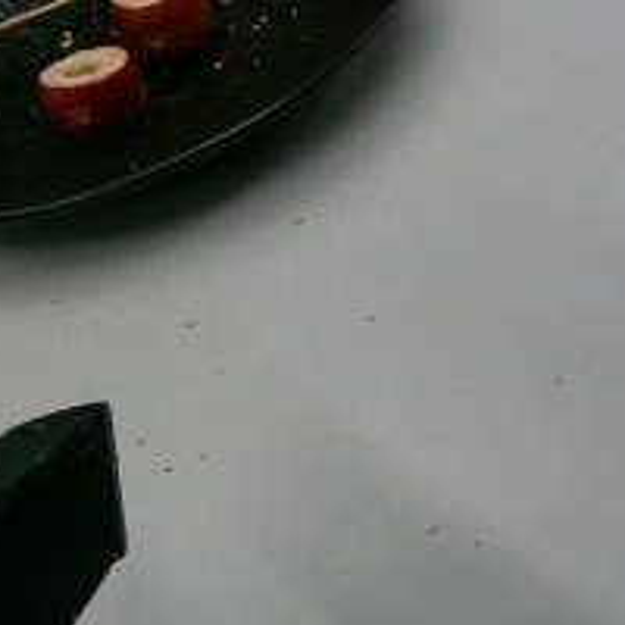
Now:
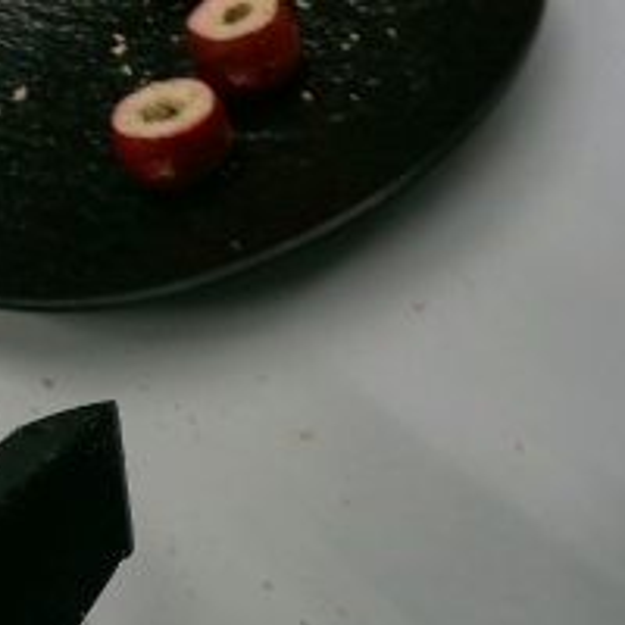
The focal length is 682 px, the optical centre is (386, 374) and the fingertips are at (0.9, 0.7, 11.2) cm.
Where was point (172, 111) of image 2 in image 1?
[91, 69]
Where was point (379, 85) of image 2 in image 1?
[279, 50]
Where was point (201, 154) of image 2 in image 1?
[115, 104]
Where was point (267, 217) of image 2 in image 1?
[166, 146]
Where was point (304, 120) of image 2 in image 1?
[214, 83]
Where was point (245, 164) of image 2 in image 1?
[159, 118]
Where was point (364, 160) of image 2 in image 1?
[253, 101]
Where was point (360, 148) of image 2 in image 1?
[255, 93]
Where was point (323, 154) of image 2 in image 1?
[225, 104]
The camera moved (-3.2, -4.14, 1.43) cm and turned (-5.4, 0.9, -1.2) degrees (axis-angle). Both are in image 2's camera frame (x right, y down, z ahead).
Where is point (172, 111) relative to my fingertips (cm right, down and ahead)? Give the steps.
Same point in image 1: (91, 69)
Lens distortion: small
Corrected for the turn = (91, 69) rotated by (5.4, -0.9, 1.2) degrees = (71, -21)
Disparity in y = -21 - 111 = -132 px
Pixels from centre = -21 - 374 = -395 px
Depth = (focal length × move down - pixels from centre × move ahead) / disparity = (682 × (-4.14) - (-395) × 1.43) / (-132) = (-2823.48 - (-564.85)) / (-132) = -2258.63 / (-132) = 17.1 cm
Right of the camera = (x - centre x) × depth / focal length = (172 - 386) × 17.1 / 682 = -5.4 cm
Down from the camera = (y - centre y) × depth / focal length = (111 - 374) × 17.1 / 682 = -6.6 cm
Offset = (right, down, depth) - fingertips = (-5.4, -6.6, 17.1) - (0.9, 0.7, 11.2) = (-6.3, -7.3, 5.9) cm
Between the fingers? no
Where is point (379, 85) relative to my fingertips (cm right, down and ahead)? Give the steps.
Same point in image 1: (279, 50)
Lens distortion: small
Corrected for the turn = (279, 50) rotated by (5.4, -0.9, 1.2) degrees = (270, -36)
Disparity in y = -36 - 85 = -121 px
Pixels from centre = -36 - 374 = -410 px
Depth = (focal length × move down - pixels from centre × move ahead) / disparity = (682 × (-4.14) - (-410) × 1.43) / (-121) = (-2823.48 - (-586.3)) / (-121) = -2237.18 / (-121) = 18.5 cm
Right of the camera = (x - centre x) × depth / focal length = (379 - 386) × 18.5 / 682 = -0.2 cm
Down from the camera = (y - centre y) × depth / focal length = (85 - 374) × 18.5 / 682 = -7.8 cm
Offset = (right, down, depth) - fingertips = (-0.2, -7.8, 18.5) - (0.9, 0.7, 11.2) = (-1.1, -8.5, 7.3) cm
Between the fingers? no
